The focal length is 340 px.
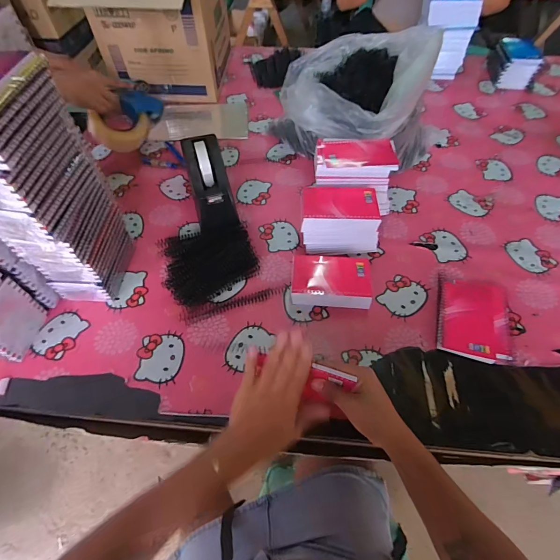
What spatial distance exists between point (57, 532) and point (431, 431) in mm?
1323

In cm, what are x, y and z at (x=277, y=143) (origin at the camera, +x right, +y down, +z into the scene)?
(-0.7, -34.9, 86.2)

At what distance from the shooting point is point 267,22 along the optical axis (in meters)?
2.267

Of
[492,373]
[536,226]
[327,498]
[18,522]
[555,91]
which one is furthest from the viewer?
[18,522]

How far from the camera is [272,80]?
1013mm

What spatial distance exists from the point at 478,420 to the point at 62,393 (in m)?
0.610

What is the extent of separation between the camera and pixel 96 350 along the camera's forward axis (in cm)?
54.0

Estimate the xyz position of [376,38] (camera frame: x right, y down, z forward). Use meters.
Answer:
(0.219, -0.549, 0.770)

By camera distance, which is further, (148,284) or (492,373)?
(148,284)

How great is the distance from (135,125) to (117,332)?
50.9 centimetres

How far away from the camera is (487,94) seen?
1.001 meters

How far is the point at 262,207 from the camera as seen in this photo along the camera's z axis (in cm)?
72.8

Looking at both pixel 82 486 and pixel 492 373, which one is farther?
pixel 82 486

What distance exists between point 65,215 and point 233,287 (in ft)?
0.898

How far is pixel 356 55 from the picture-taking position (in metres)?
0.754

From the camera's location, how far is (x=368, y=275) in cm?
57.4

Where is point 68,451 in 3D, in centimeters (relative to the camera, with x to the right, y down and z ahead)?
(-79.6, 64.3, 127.2)

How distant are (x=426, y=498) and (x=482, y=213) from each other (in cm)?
57.2

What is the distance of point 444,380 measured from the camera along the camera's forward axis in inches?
20.28

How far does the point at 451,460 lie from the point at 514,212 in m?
0.533

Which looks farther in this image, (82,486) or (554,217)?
(82,486)

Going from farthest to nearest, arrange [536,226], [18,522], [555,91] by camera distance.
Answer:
[18,522] → [555,91] → [536,226]

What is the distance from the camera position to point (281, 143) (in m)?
0.856
